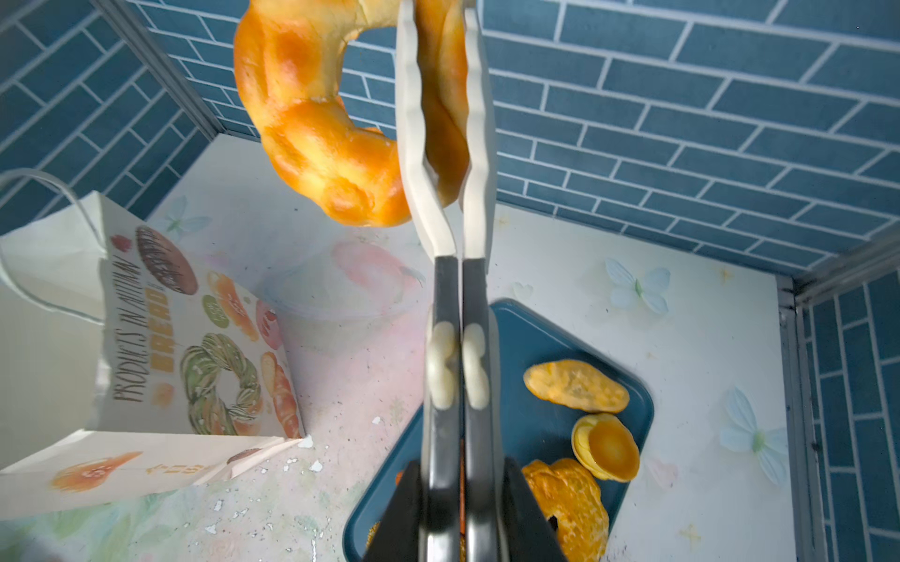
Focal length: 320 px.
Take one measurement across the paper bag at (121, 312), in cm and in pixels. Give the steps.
Real size ≈ 26.5 cm
Edge pixels: (100, 194), (154, 491)
Apparent size = √((154 − 100)² + (491 − 194)²) = 302 px
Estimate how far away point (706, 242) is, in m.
0.54
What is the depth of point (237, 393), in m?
0.34
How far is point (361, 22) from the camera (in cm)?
12.2
